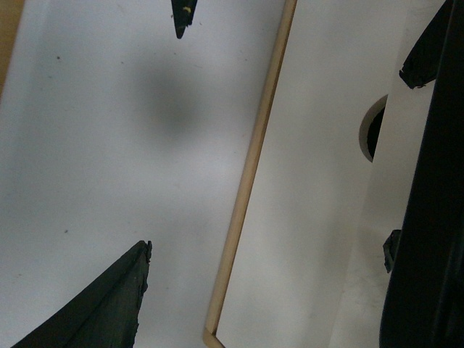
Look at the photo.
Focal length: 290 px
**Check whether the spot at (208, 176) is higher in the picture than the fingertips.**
yes

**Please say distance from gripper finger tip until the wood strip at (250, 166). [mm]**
135 mm

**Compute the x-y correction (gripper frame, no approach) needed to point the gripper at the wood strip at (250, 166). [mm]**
6 mm to the right / 38 mm down

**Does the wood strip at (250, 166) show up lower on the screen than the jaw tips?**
no

